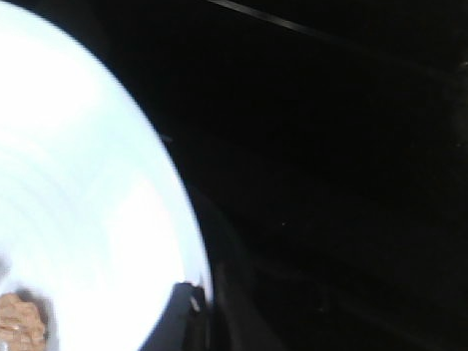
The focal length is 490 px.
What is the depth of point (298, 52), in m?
0.219
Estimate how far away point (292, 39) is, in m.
0.221
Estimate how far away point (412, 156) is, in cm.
20.3
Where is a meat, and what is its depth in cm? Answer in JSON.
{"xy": [19, 327], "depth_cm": 14.2}
